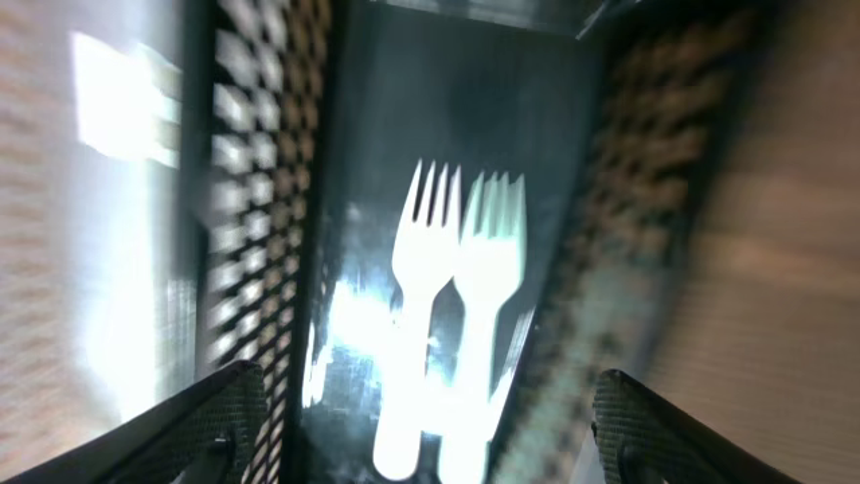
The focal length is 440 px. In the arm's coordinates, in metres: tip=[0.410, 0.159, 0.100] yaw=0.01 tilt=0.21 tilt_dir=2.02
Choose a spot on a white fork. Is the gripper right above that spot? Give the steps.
White fork: at (425, 242)
Going straight down, the gripper lands at: (448, 261)
Offset right in the image ≈ -0.011 m
Offset up in the image ≈ 0.009 m
Image right, in the arm's axes = (cos(yaw), sin(yaw)) = (cos(0.01), sin(0.01)) = (1.000, 0.010)
Image up, in the arm's axes = (-sin(yaw), cos(yaw)) = (-0.010, 1.000)
Move = offset right × image right + offset up × image up = -0.011 × (1.000, 0.010) + 0.009 × (-0.010, 1.000) = (-0.011, 0.009) m
Goal = tip + move = (0.410, 0.159) + (-0.011, 0.009) = (0.399, 0.168) m
Distance to move = √((-0.011)² + 0.009²) = 0.014 m
Lined up (within 0.02 m)? 0.014 < 0.02, so yes
